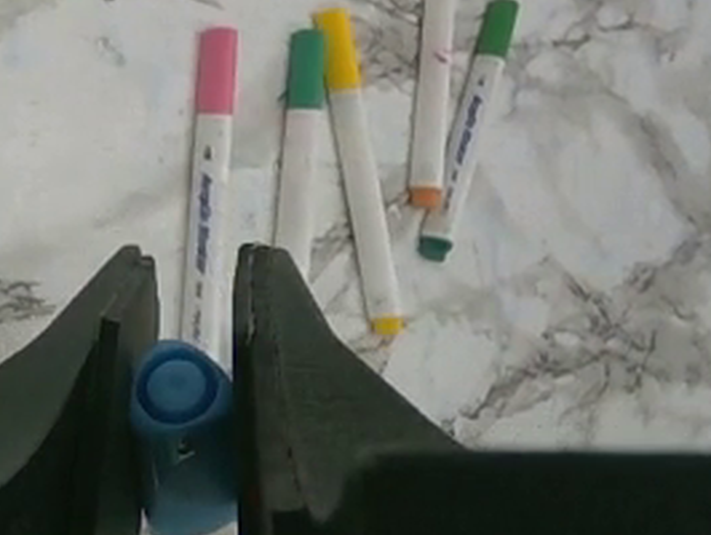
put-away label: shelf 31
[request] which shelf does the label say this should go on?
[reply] shelf 31
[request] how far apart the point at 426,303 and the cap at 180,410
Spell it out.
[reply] Thirty-one centimetres.
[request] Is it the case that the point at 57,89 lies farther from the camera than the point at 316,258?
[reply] No.
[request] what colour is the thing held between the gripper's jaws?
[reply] blue
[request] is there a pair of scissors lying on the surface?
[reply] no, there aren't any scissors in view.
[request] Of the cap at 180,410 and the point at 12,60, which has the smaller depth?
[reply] The cap at 180,410.
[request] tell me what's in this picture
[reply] a dark gripper is holding a blue object over a white and grey marble-patterned surface, with five white markers with coloured ends lying on it.
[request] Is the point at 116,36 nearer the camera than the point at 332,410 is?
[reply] No.
